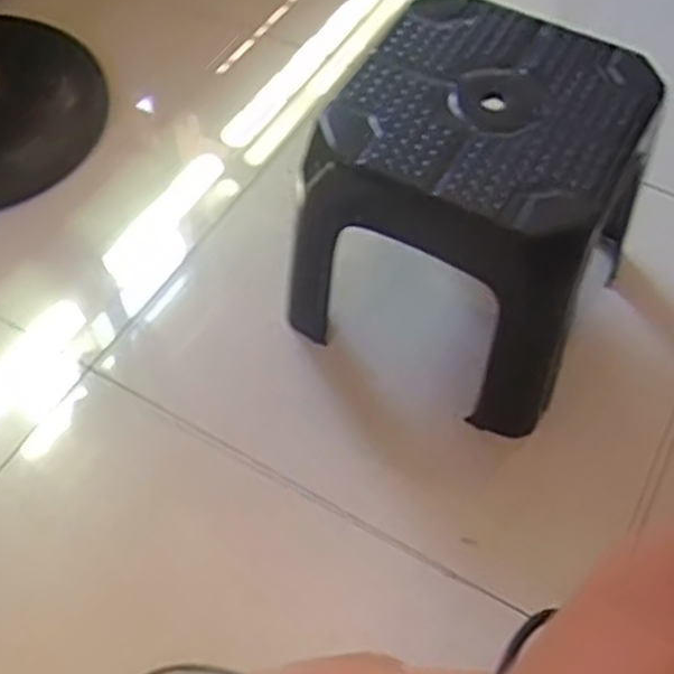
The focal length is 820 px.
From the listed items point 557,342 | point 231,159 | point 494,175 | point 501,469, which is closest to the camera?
point 494,175

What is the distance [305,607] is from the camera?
786 mm

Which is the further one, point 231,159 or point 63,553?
point 231,159

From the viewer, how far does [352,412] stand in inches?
36.46

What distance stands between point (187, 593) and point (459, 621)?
26.1 centimetres

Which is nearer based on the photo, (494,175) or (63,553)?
(494,175)

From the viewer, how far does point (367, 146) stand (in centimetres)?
71.7

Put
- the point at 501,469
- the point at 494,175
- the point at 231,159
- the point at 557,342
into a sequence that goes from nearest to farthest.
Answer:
the point at 494,175 < the point at 557,342 < the point at 501,469 < the point at 231,159

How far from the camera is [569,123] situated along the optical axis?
2.318ft

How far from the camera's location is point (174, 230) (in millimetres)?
1026

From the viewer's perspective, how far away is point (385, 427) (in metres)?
0.92

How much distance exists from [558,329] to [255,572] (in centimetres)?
37.2

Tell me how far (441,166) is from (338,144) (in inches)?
3.62

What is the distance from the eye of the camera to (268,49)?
1185 mm

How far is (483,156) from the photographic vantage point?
703 millimetres

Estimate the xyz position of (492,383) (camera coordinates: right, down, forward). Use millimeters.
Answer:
(157, 47, 829)

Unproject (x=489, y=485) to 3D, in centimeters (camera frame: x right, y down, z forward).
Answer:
(16.8, 16.3, 90.0)

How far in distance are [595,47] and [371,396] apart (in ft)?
1.38

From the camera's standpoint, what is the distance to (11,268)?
97.1 centimetres

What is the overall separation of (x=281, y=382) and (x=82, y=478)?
0.772 feet

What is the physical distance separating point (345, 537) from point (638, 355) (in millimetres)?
372

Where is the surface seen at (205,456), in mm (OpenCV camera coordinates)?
(-136, 123, 846)

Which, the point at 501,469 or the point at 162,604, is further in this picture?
the point at 501,469
